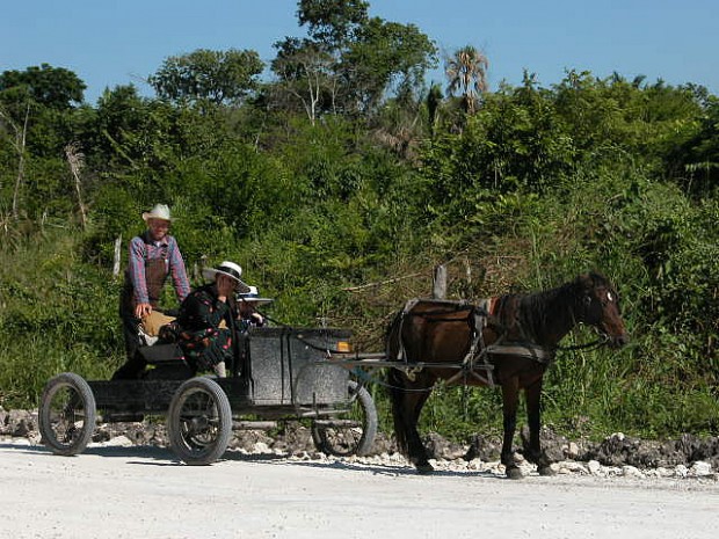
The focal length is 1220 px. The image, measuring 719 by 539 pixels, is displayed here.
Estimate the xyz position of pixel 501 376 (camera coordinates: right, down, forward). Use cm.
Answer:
(118, 88, 1009)

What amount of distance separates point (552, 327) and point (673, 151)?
552 inches

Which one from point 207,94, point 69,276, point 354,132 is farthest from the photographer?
point 207,94

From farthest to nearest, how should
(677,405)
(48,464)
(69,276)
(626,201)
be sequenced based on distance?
(69,276) → (626,201) → (677,405) → (48,464)

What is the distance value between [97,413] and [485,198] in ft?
25.0

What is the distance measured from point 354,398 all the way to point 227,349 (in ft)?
4.11

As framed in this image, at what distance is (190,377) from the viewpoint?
432 inches

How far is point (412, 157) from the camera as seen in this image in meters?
36.6

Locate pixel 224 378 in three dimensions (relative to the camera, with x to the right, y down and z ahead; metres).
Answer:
(-1.17, 0.95, 10.57)

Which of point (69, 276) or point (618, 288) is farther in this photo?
point (69, 276)

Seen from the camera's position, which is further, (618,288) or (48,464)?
(618,288)

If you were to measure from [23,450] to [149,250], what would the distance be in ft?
7.74

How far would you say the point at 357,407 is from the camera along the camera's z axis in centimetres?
1295

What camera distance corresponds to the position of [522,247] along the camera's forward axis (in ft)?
51.4

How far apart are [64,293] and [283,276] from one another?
3565 millimetres

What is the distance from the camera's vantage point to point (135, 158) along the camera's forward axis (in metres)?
31.2

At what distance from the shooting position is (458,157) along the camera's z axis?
61.8 feet

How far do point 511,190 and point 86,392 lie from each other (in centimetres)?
881

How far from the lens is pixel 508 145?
18484mm

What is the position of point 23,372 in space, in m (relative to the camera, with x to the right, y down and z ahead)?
(-4.53, 1.39, 16.44)

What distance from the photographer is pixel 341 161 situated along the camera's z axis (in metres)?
30.2

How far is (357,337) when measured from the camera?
15477 mm

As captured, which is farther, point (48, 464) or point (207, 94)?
point (207, 94)
